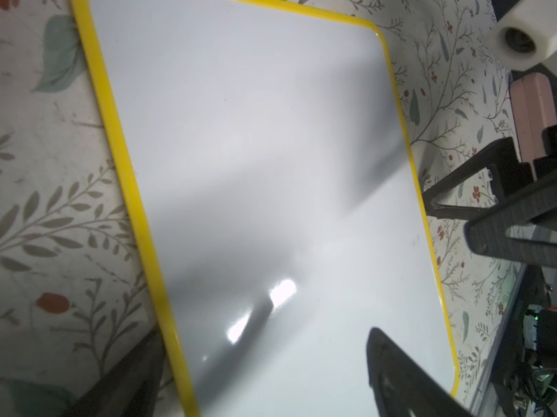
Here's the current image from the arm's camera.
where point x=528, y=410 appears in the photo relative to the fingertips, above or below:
Below.
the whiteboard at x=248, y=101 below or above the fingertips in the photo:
Above.
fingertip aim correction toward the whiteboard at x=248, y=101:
Left 1 cm and up 8 cm.
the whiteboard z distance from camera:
13 cm.
